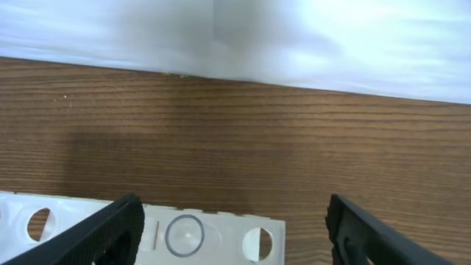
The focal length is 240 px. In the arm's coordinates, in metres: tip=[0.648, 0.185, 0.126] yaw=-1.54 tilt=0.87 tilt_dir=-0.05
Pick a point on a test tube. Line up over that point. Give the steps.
Test tube: pixel (184, 233)
Where the gripper would land: (228, 214)
Error right in the picture ~ -0.024 m
Error up in the picture ~ -0.011 m
Picture right, in the arm's axes = (cos(yaw), sin(yaw)) = (cos(-1.54), sin(-1.54)) = (0.031, -1.000)
Picture up, in the arm's axes = (-sin(yaw), cos(yaw)) = (1.000, 0.031)
Move = error right * picture right + error up * picture up = -0.024 * (0.031, -1.000) + (-0.011) * (1.000, 0.031) = (-0.012, 0.024) m
Goal = tip + move = (0.648, 0.185) + (-0.012, 0.024) = (0.636, 0.209) m
Distance to move = sqrt((-0.012)**2 + 0.024**2) = 0.027 m
Already lined up (within 0.02 m)? 0.027 >= 0.02, so no
